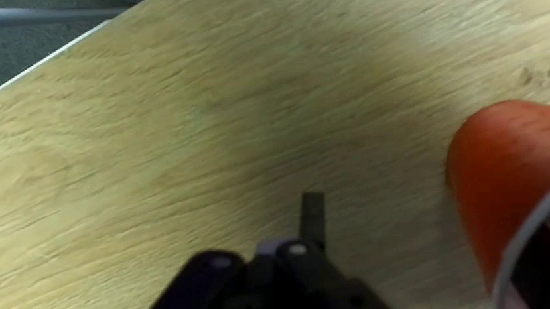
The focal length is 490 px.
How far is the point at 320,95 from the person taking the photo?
0.242 meters

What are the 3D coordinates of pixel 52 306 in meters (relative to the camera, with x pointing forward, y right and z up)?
(0.291, -0.129, -0.089)

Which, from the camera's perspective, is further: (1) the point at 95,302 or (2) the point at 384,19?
(1) the point at 95,302

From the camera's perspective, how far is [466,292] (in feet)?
0.863

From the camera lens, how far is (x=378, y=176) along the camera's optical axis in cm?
25.0

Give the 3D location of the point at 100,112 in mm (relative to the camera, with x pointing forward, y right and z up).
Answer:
(255, -88, 21)

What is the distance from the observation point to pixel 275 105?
24.5cm

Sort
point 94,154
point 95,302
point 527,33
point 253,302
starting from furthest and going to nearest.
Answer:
point 95,302
point 94,154
point 527,33
point 253,302

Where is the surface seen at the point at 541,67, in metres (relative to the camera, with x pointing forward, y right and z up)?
(0.227, 0.128, 0.042)

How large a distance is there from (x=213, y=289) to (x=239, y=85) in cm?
15.1

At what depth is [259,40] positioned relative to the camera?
0.779ft

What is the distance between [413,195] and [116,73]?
163 mm

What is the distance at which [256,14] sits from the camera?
23.4 centimetres

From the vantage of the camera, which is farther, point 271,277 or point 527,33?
point 527,33

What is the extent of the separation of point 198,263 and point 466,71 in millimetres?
172

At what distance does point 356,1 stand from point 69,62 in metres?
0.142

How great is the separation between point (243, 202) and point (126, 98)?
0.260ft

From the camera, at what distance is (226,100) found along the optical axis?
0.811ft

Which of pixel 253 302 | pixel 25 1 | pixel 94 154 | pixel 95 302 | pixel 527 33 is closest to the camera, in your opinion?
pixel 253 302

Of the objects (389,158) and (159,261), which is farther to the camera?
(159,261)

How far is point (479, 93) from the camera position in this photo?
23.3 cm

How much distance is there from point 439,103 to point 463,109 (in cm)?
1.2

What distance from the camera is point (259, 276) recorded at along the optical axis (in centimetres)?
12.4
